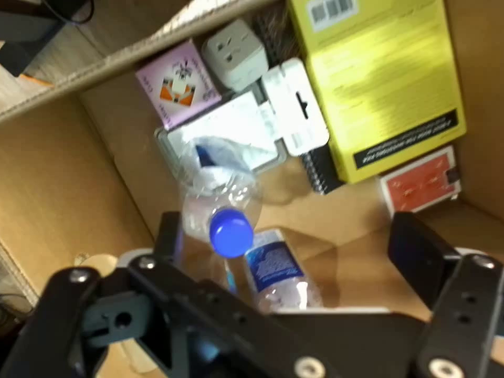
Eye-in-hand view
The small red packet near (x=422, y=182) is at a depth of 47.5 centimeters.
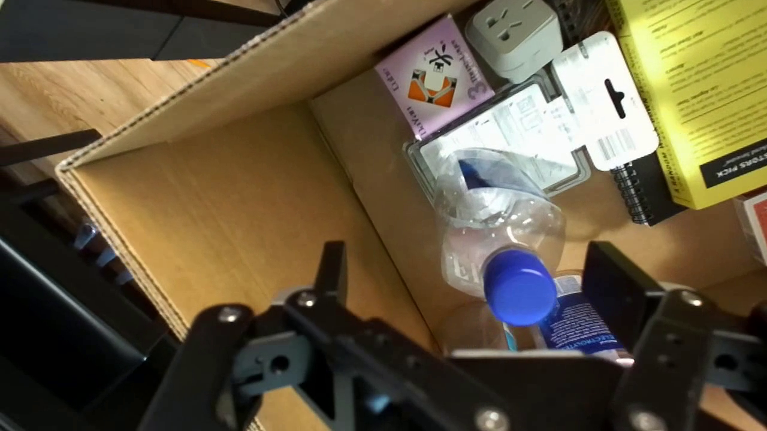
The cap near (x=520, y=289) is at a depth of 18.9 centimeters.
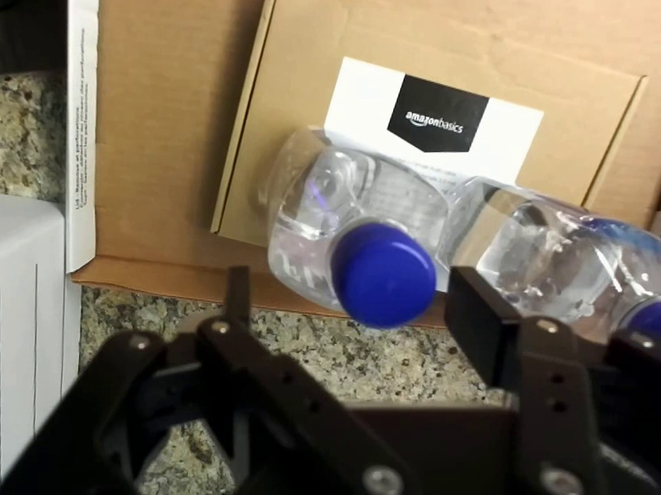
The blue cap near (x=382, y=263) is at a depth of 14.3 centimeters.
